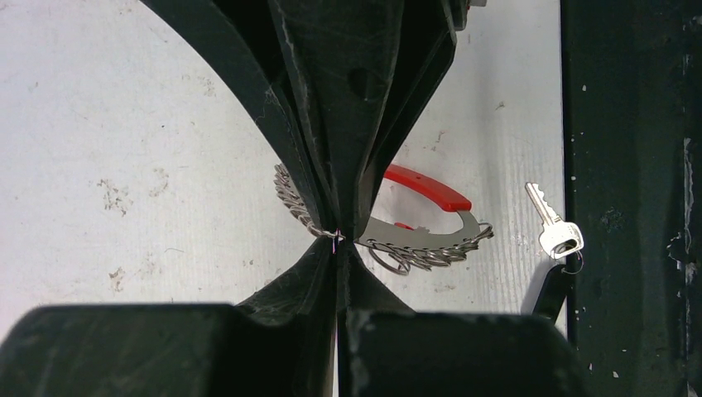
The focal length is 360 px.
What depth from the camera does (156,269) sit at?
11.70 inches

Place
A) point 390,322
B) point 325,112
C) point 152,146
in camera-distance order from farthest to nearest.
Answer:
point 152,146 → point 325,112 → point 390,322

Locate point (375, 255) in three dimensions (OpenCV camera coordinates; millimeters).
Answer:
(19, 38, 254)

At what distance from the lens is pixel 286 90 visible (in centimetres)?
8.6

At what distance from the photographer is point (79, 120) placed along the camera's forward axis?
0.31 meters

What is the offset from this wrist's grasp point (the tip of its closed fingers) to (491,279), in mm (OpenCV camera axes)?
(102, 35, 93)

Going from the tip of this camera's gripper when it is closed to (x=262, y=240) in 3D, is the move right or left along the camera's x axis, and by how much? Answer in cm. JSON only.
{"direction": "left", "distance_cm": 6.2}

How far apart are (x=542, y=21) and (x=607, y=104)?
67 mm

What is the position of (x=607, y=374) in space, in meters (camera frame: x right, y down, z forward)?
(0.168, 0.111, 0.230)

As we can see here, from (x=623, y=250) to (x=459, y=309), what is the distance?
0.11 metres

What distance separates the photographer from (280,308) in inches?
2.95

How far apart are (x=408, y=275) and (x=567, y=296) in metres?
0.10

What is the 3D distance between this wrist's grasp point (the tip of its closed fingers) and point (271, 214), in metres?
0.14

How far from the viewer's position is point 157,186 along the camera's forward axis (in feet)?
0.96

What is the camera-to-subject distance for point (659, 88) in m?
0.22

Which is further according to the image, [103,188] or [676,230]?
[103,188]

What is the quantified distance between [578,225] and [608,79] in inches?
3.70

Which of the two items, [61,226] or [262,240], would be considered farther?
[61,226]

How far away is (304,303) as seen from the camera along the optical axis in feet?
0.26

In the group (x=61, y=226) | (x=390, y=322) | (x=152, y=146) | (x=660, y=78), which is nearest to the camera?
(x=390, y=322)

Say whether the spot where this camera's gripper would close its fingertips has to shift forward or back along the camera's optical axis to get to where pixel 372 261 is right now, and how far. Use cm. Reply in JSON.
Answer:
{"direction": "forward", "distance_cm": 11.1}

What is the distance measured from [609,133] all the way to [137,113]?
0.35m

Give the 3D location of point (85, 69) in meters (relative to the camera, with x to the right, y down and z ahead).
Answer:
(-0.227, -0.115, 0.305)

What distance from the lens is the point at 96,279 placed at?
0.31 m

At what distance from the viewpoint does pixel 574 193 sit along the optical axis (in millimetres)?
231

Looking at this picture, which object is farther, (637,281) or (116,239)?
(116,239)

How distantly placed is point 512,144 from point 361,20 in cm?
20.7
